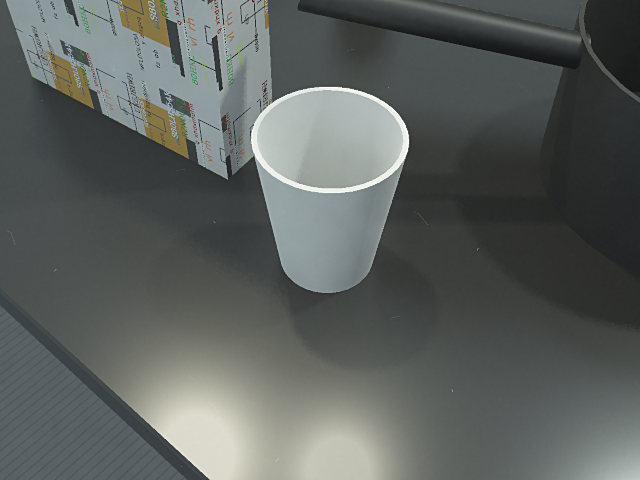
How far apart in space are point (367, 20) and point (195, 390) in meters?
0.23

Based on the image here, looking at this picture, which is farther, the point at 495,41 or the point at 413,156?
the point at 413,156

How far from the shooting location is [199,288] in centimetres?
45.9

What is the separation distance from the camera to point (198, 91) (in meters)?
0.47

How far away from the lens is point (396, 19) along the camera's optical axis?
1.403ft

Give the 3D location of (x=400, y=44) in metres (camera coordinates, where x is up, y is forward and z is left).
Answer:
(0.164, 0.625, -0.067)

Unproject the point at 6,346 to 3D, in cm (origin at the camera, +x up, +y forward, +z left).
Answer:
(-18.4, 129.4, 54.3)

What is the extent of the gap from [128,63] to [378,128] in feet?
0.60

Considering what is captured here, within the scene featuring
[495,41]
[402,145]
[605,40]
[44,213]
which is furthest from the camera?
[605,40]

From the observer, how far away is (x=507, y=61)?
61.2 cm

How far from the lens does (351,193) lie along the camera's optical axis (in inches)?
14.76

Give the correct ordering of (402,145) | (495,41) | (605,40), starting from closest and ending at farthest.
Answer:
1. (402,145)
2. (495,41)
3. (605,40)

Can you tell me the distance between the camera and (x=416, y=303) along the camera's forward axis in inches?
17.85

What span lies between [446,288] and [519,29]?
15.9 centimetres

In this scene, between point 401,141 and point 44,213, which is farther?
point 44,213

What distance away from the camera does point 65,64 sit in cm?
54.8

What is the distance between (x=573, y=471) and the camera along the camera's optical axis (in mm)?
386

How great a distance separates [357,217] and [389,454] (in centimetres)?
12.5

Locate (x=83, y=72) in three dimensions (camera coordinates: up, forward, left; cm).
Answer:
(12.1, 54.0, 17.1)

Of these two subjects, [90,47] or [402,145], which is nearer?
[402,145]

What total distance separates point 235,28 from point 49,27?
0.539 ft

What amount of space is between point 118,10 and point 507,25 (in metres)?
0.24

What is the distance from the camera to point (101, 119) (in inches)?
22.02
